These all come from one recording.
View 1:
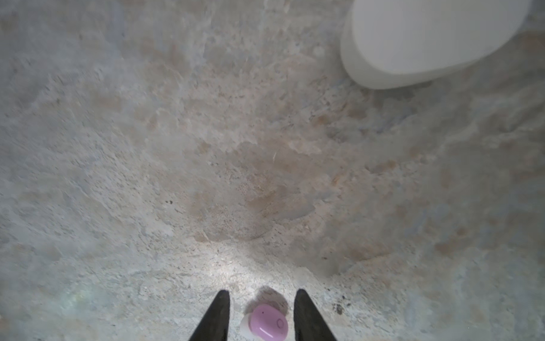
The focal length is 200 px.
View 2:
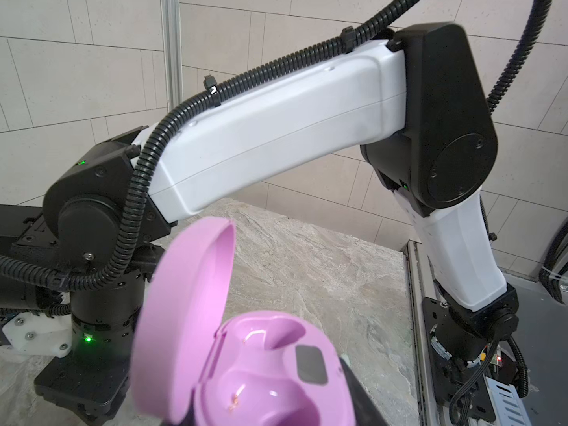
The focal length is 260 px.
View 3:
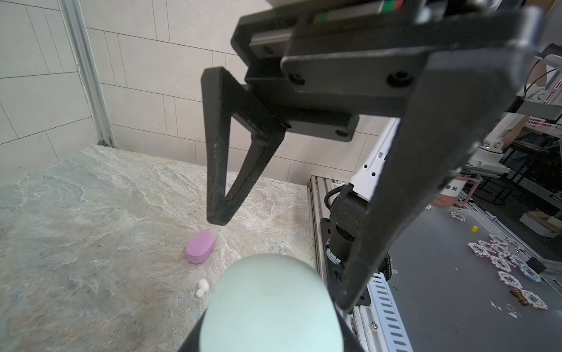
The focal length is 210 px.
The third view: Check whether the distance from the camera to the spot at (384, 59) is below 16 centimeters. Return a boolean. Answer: true
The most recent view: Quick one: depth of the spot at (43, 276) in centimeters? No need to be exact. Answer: 29 centimeters
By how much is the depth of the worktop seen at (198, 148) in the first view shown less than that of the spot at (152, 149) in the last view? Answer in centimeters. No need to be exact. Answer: 59 centimeters
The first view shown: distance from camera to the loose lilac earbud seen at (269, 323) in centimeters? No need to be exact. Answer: 11 centimeters
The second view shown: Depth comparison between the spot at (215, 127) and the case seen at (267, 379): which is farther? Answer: the spot at (215, 127)
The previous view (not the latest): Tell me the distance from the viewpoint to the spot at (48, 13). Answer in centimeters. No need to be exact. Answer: 45 centimeters
